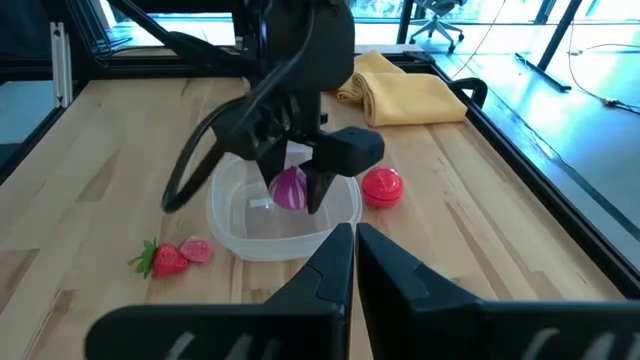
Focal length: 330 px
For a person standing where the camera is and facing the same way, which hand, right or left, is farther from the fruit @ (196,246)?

right

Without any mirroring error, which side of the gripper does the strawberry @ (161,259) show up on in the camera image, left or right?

left

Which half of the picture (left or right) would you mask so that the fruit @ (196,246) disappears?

left

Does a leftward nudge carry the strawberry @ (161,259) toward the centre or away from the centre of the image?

away from the centre

